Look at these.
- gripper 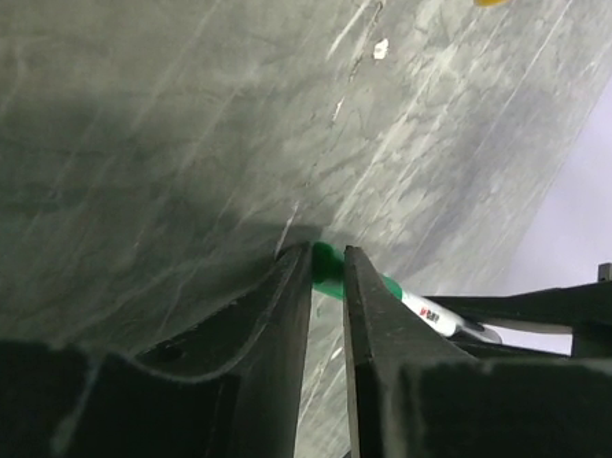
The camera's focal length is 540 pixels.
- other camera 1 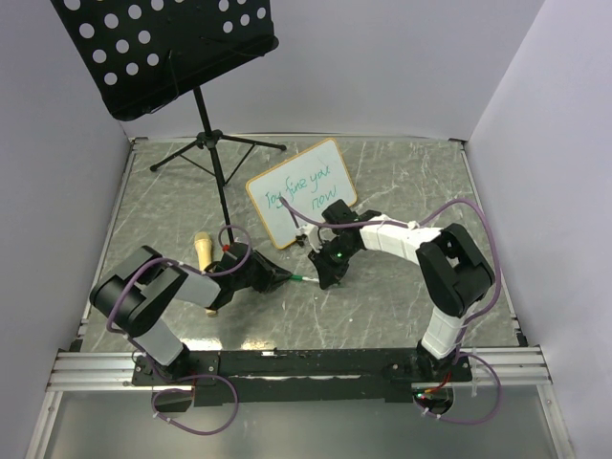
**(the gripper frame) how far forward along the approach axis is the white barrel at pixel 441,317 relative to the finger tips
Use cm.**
Roughly 1.4 cm

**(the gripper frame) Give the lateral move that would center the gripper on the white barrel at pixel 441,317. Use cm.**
Right 4.2 cm

